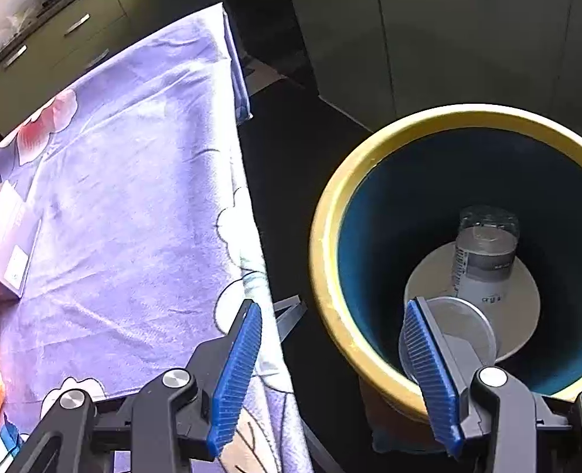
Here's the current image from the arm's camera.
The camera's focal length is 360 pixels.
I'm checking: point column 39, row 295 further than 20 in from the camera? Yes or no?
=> no
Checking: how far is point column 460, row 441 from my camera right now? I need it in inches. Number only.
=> 2.4
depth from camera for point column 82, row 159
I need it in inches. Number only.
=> 11.6
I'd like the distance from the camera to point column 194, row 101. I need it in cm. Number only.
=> 27.2
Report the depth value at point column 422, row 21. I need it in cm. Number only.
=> 57.6
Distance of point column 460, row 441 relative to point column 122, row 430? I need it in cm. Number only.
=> 7.4
